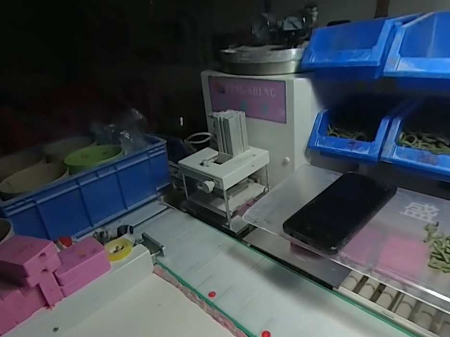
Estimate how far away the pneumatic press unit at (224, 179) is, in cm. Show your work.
Opposite edges: (232, 109), (232, 232)
Physical span across the view ≈ 23.9 cm
Span in the image = 232 − 109 = 123 px
Focal length ≈ 310 px
Depth = focal length × physical span / span in the image = 310 × 23.9 / 123 = 60.2 cm
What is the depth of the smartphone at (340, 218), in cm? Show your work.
Opposite edges: (283, 230), (396, 188)
Physical span across the view ≈ 16.1 cm
Span in the image = √((396 − 283)² + (230 − 188)²) = 121 px
Depth = focal length × physical span / span in the image = 310 × 16.1 / 121 = 41.2 cm
